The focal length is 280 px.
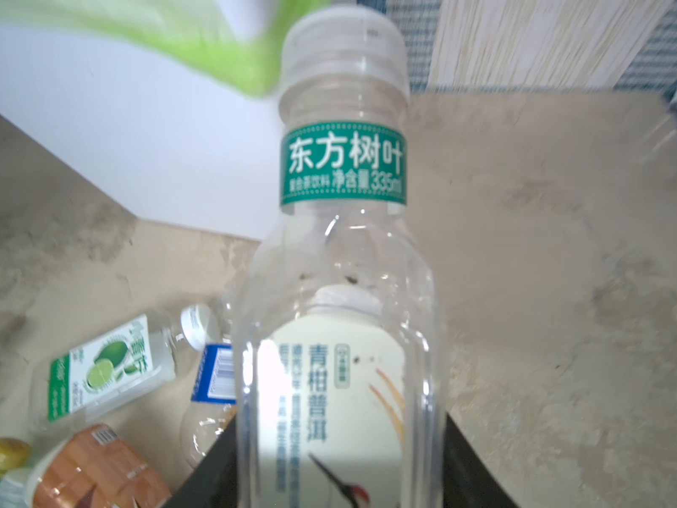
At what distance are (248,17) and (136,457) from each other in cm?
30.1

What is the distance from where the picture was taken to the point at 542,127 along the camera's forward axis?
37.4 centimetres

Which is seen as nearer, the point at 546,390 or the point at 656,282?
the point at 546,390

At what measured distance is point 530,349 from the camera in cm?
26.4

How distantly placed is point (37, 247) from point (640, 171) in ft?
2.482

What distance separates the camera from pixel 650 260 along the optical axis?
11.29 inches

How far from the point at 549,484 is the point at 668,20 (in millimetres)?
489

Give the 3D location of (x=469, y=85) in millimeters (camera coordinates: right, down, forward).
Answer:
(197, -237, 424)

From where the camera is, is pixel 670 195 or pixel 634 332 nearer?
pixel 634 332

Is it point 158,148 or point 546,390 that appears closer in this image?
point 158,148

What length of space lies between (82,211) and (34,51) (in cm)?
29.0

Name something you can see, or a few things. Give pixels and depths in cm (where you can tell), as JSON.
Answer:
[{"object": "bin", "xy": [114, 132], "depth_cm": 22.5}, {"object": "green neck band", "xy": [343, 164]}]

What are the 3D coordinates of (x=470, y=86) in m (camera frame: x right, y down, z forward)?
(0.199, -0.237, 0.425)

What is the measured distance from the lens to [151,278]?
0.339m

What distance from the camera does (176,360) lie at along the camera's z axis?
29.5 cm

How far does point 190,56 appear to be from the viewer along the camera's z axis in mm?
145

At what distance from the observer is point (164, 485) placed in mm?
228

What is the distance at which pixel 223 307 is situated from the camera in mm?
313
